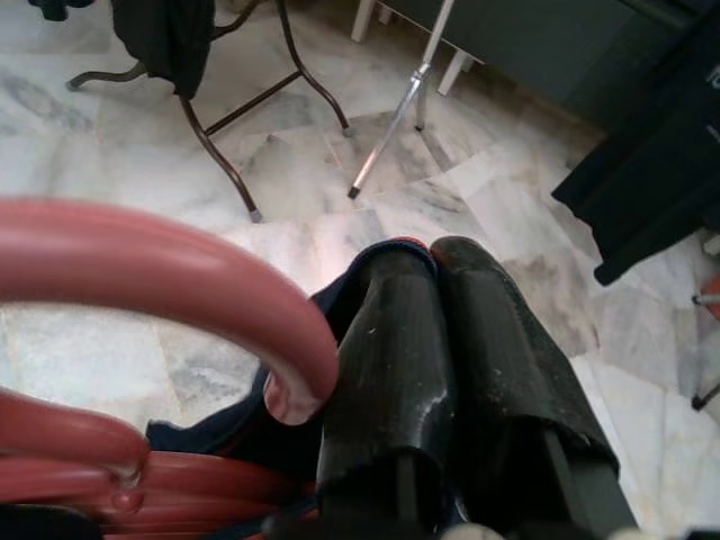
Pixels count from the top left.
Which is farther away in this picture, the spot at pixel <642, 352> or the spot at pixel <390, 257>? spot at pixel <642, 352>
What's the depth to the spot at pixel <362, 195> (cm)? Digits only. 120.0
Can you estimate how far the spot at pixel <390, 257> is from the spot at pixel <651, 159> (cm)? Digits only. 109.3
